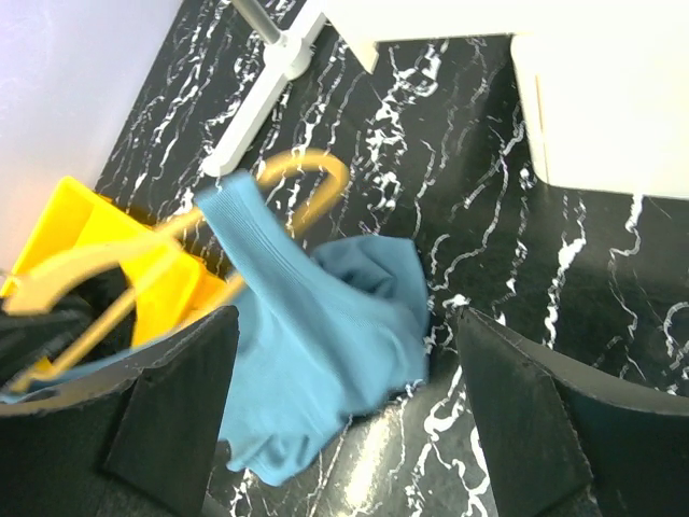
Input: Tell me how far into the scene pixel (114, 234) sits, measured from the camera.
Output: 63.6 centimetres.
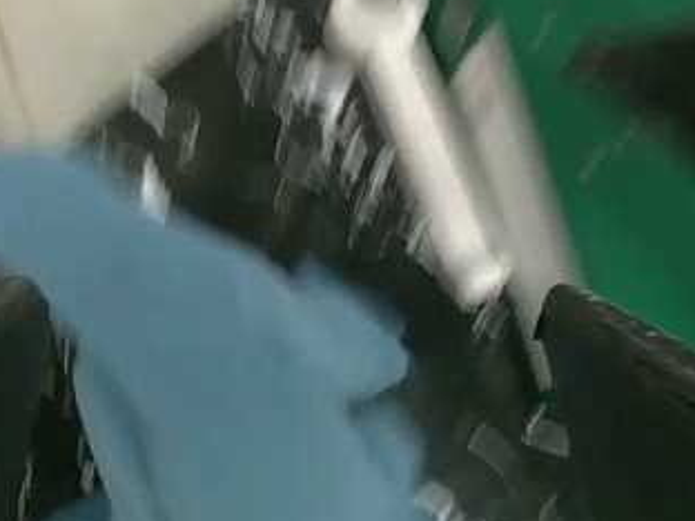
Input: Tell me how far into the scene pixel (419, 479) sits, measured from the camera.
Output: 47.2 centimetres.
